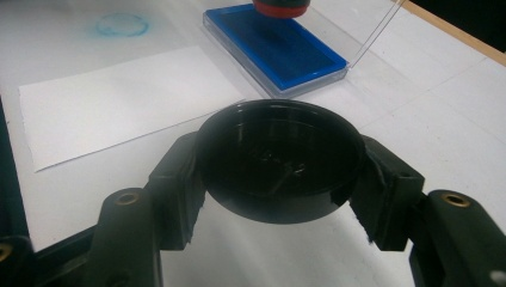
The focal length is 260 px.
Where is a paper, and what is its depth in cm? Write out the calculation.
Pixel: (92, 110)
Edge pixels: (26, 129), (216, 67)
Size in pixels = sqrt((216 - 26)**2 + (129 - 67)**2) = 200 px
Actual size ~ 14.8 cm
Distance = focal length * actual size / size in pixels = 260 * 14.8 / 200 = 19.2 cm
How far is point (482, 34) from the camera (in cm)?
134.0
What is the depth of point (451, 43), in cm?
34.6
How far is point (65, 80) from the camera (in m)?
0.202
